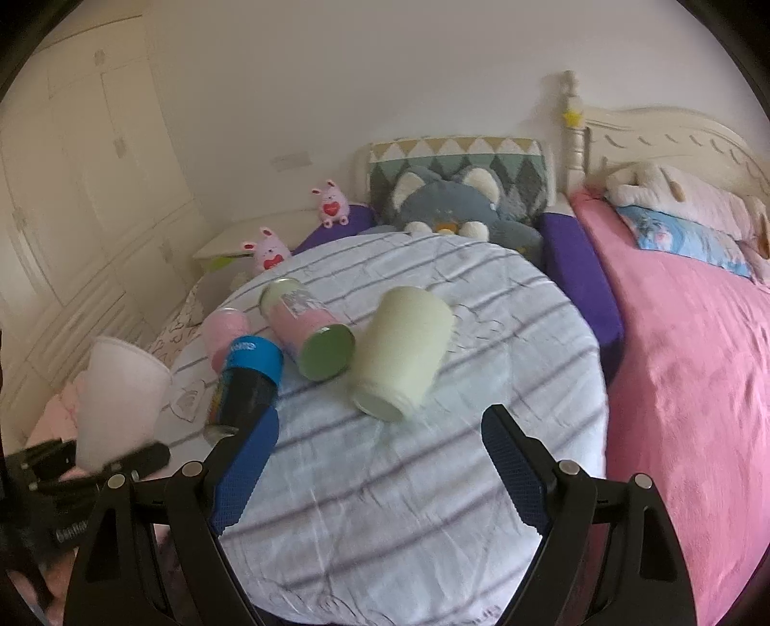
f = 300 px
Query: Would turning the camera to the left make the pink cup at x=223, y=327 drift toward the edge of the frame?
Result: No
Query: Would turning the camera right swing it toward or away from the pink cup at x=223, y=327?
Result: Away from
